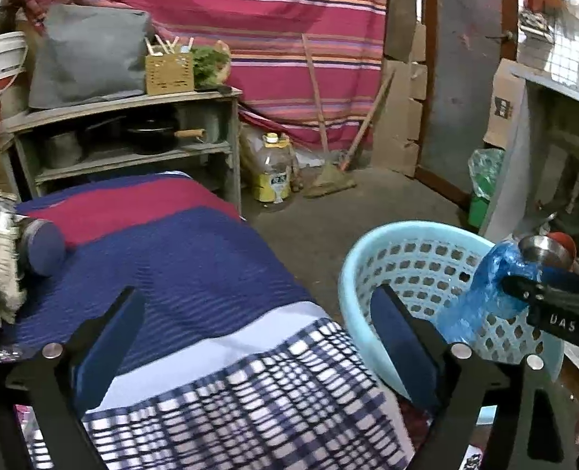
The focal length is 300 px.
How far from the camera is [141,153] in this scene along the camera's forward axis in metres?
0.88

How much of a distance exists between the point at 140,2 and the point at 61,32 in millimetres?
393

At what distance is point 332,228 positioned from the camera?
1264mm

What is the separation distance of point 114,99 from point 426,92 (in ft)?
5.11

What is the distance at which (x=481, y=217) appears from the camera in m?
1.01

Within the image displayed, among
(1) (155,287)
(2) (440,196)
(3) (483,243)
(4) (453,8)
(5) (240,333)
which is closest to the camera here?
(5) (240,333)

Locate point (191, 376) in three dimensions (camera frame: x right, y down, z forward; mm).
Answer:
(-63, 96, 178)

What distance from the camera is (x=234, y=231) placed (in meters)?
0.32

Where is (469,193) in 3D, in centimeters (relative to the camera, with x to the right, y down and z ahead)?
(99.9, -20.3, 143.3)

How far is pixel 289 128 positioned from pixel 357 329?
1.37 metres

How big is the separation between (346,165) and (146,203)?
1439 mm

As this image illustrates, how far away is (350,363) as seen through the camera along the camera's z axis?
0.19 meters

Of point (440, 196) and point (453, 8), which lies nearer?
point (453, 8)

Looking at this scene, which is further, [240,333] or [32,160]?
[32,160]

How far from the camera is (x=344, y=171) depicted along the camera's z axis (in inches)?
65.58

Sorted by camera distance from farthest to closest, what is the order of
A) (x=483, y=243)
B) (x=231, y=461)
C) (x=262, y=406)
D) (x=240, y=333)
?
(x=483, y=243) → (x=240, y=333) → (x=262, y=406) → (x=231, y=461)

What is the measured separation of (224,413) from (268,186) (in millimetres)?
1147

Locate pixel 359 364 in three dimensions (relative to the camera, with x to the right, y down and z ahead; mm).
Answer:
(49, 88, 186)

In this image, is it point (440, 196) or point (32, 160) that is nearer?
point (32, 160)

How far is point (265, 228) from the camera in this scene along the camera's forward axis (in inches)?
48.13

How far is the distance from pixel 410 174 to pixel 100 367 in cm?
189.1

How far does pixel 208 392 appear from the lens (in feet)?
0.56

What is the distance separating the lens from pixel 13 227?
17.2 cm
